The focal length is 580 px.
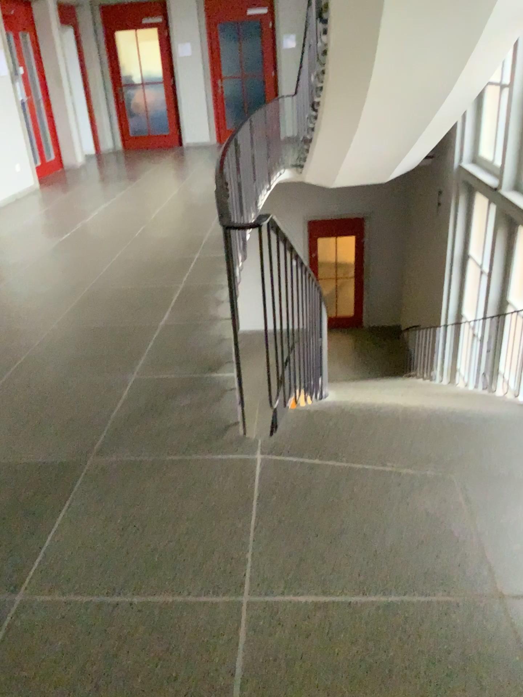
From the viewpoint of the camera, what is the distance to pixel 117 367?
3098 millimetres

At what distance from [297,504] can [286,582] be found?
1.15 ft

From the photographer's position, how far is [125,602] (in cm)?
172

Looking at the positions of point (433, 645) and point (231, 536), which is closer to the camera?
point (433, 645)

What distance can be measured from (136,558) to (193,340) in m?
1.64

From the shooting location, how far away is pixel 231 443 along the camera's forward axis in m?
2.41

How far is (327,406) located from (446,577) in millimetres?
1147

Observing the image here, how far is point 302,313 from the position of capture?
3.19 metres

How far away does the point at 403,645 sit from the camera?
1.53 meters

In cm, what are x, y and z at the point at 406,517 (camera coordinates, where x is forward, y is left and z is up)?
(196, -49, -60)

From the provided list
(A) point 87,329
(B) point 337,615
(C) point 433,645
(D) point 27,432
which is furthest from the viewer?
(A) point 87,329

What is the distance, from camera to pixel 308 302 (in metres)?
3.22

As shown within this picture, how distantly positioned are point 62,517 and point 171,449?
1.66ft

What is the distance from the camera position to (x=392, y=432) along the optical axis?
2.43 metres

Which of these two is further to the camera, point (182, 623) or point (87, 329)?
point (87, 329)

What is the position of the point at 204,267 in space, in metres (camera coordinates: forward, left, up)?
(4.51, 0.44, 0.58)

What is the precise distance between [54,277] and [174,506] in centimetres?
291

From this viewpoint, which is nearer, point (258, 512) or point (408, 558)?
point (408, 558)

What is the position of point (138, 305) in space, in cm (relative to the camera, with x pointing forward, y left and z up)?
(390, 82, 24)

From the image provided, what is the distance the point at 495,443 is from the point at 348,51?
12.5 ft

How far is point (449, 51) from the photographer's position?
453cm

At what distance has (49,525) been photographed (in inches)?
79.6

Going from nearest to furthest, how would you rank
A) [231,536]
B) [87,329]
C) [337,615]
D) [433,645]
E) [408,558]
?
[433,645], [337,615], [408,558], [231,536], [87,329]
